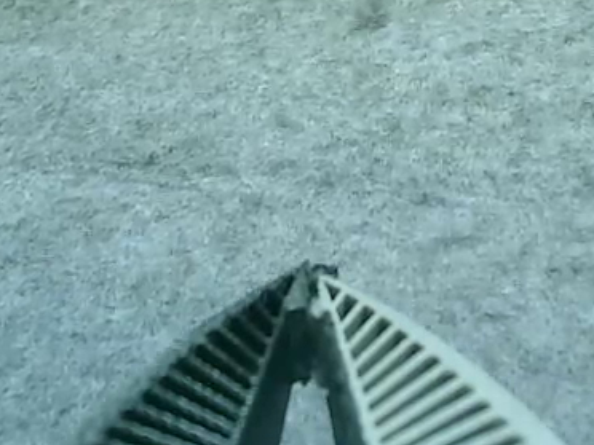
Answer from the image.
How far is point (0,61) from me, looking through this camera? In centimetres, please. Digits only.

29.0

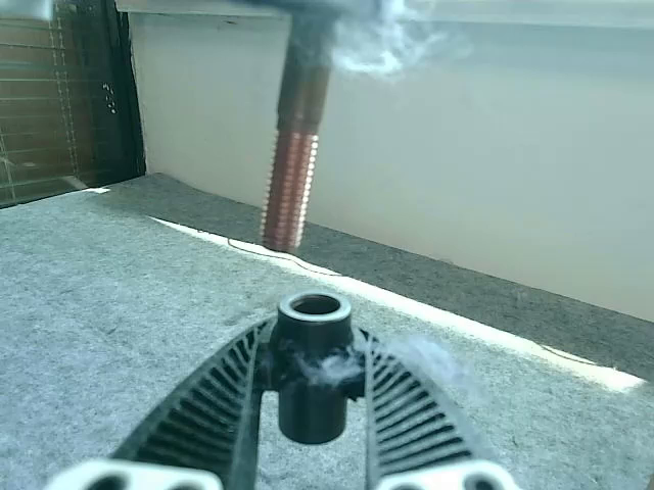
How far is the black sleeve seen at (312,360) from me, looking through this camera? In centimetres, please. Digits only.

10.8

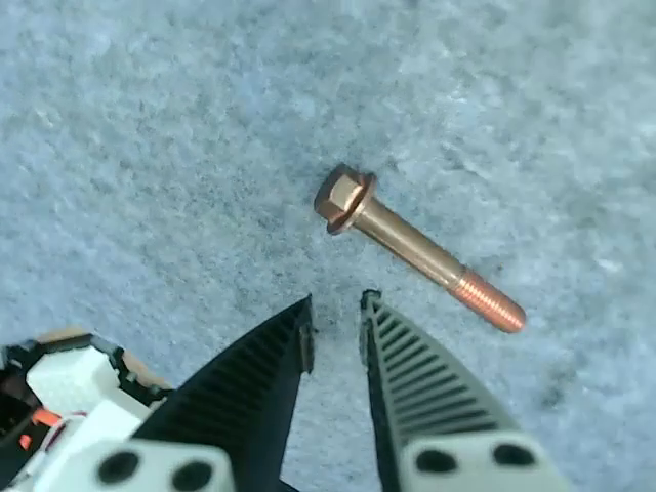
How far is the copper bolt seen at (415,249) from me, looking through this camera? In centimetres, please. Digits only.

13.8

